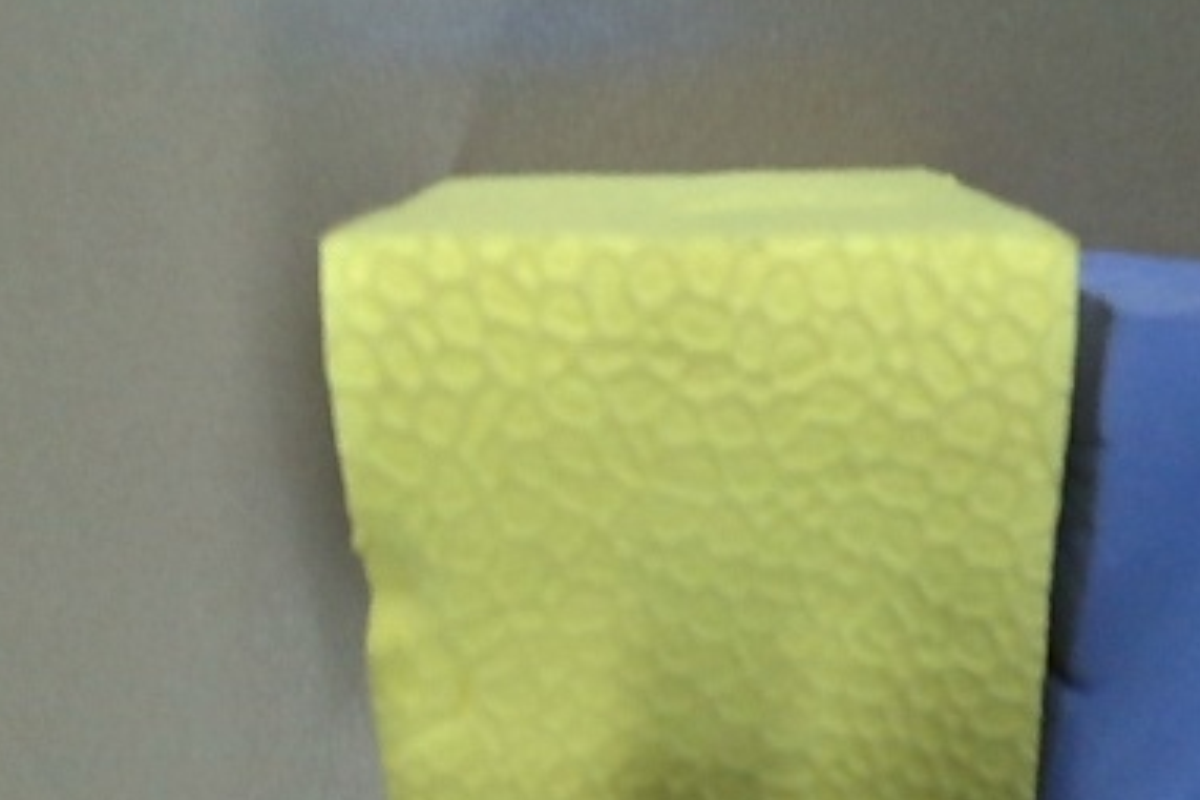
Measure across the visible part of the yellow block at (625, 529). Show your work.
True span: about 5.7 cm
Opposite edges: (355, 538), (1060, 517)
Apparent span = sqrt((1060 - 355)^2 + (538 - 517)^2) = 705 px
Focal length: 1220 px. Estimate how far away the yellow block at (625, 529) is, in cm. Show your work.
Distance from the camera = focal length * true span / apparent span = 1220 * 5.7 / 705 = 9.9 cm
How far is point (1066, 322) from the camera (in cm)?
9.3
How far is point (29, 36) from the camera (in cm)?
14.0
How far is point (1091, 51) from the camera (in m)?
0.146
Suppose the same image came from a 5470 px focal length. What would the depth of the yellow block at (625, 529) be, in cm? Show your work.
Distance from the camera = focal length * true span / apparent span = 5470 * 5.7 / 705 = 44.2 cm
